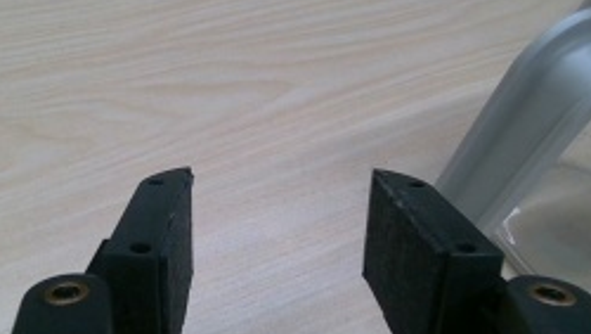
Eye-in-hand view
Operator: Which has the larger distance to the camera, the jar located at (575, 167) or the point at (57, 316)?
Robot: That would be the jar located at (575, 167).
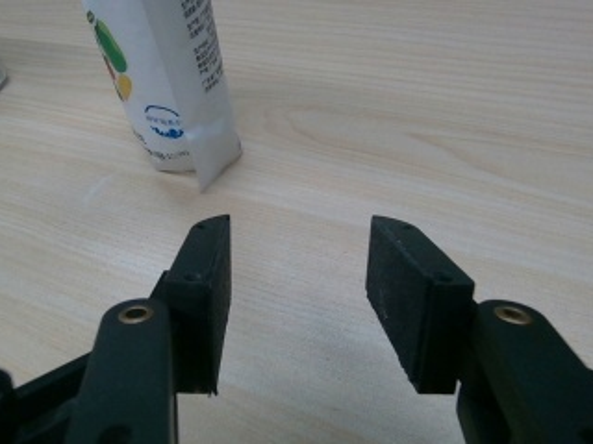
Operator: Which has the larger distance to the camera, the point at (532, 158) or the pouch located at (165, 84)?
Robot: That would be the point at (532, 158).
